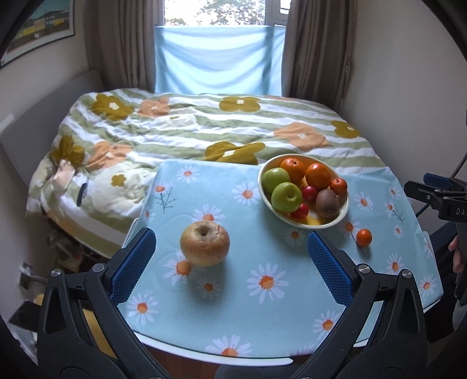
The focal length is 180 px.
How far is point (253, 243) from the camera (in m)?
0.290
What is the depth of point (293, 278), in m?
0.242
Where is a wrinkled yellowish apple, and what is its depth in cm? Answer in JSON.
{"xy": [205, 243], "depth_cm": 22.4}
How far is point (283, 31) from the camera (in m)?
1.079
